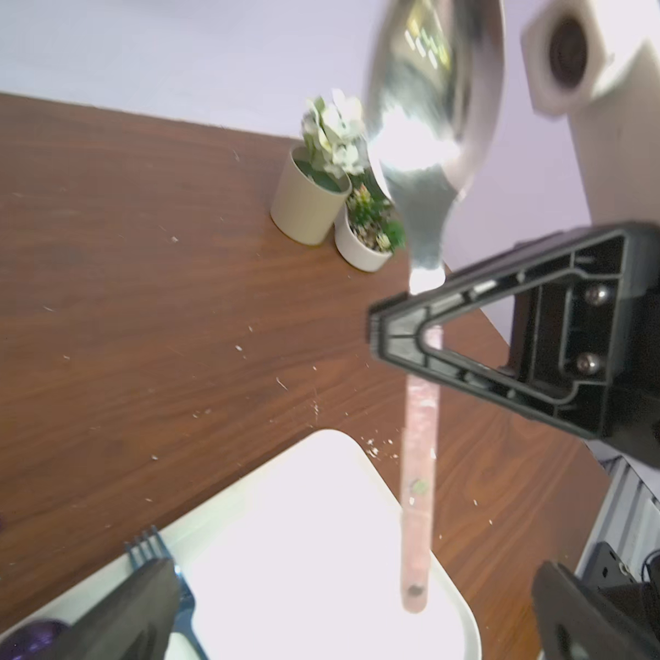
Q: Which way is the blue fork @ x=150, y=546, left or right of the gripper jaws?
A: left
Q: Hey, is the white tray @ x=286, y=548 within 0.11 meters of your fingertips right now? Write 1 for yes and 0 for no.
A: 0
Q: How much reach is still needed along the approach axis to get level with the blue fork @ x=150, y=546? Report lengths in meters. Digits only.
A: 0.102
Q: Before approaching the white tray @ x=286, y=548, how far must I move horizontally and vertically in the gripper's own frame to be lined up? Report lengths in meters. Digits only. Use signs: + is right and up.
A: [-0.051, -0.169]
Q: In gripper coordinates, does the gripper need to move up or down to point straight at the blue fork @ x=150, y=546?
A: down
